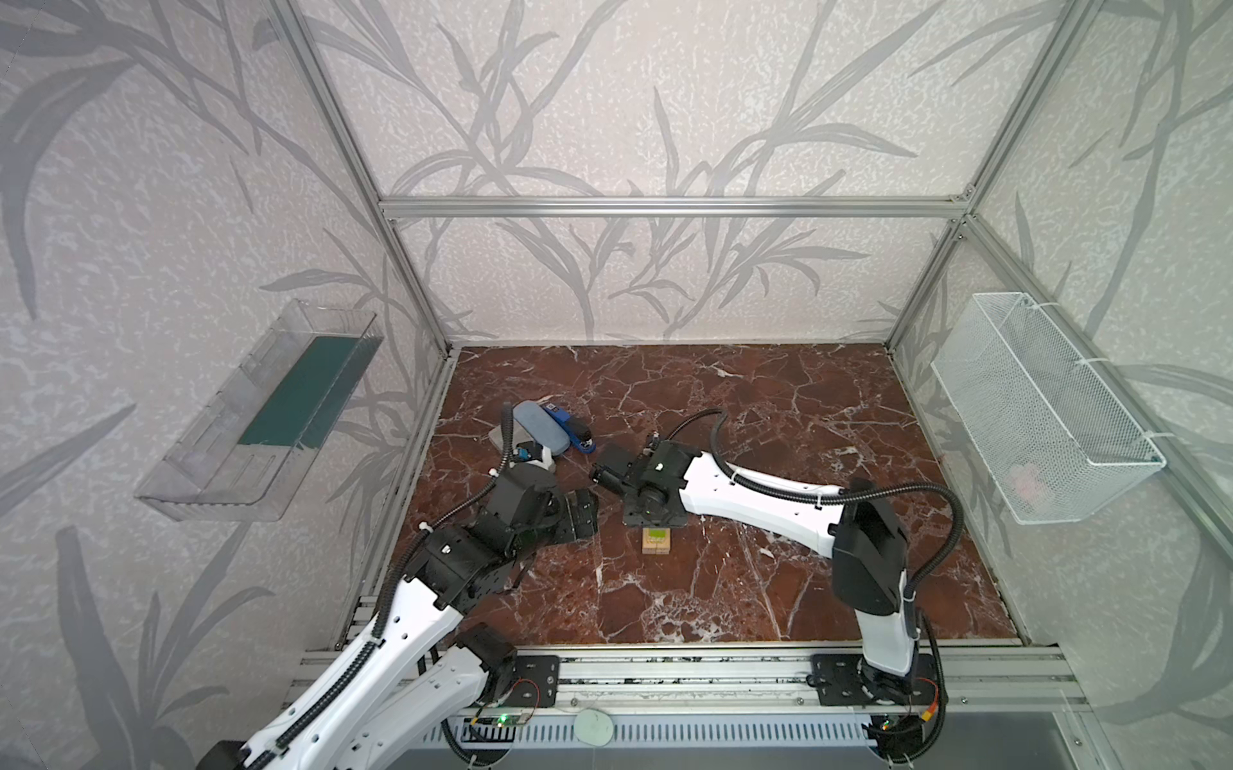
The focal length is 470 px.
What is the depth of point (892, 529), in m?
0.511
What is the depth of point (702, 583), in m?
0.856
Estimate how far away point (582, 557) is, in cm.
88.7
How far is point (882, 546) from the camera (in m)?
0.510
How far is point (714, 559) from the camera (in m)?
0.883
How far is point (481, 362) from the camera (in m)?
1.212
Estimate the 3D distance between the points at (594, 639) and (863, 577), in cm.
50.2
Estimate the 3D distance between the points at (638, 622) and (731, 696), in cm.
18.3
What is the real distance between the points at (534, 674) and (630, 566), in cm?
22.9
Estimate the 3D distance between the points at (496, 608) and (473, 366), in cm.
60.4
